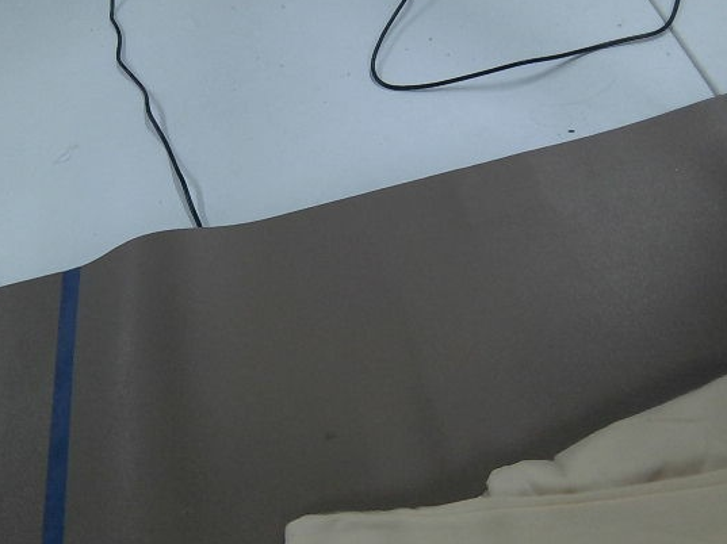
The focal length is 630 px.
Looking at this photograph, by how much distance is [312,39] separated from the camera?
1.781 ft

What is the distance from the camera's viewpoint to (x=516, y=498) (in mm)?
225

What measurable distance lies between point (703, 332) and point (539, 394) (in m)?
0.070

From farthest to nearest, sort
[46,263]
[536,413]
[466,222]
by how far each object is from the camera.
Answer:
[46,263]
[466,222]
[536,413]

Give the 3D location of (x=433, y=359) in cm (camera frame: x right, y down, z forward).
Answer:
(3.0, 3.7, 26.8)

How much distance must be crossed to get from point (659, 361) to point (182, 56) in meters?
0.477

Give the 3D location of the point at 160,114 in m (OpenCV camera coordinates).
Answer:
(-0.172, -0.134, 0.528)

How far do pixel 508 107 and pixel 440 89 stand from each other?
0.055 metres

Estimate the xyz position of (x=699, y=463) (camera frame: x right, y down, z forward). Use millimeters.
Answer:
(117, 67, 223)

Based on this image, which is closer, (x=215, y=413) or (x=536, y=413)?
(x=536, y=413)

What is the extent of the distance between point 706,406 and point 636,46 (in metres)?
0.339

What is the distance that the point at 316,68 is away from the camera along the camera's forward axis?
0.524 metres

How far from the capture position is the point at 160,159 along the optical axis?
50.1 cm

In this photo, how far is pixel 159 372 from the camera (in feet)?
0.939

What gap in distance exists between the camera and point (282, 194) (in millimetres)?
462

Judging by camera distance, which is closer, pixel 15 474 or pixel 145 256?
pixel 15 474

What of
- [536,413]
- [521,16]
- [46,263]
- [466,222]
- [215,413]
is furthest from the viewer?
[521,16]

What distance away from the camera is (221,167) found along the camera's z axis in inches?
19.12

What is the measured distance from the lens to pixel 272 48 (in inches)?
21.52

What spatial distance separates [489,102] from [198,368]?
12.07 inches

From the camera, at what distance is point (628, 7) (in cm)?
50.0

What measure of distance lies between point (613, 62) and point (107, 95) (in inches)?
16.60

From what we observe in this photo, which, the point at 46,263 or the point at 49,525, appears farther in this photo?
the point at 46,263
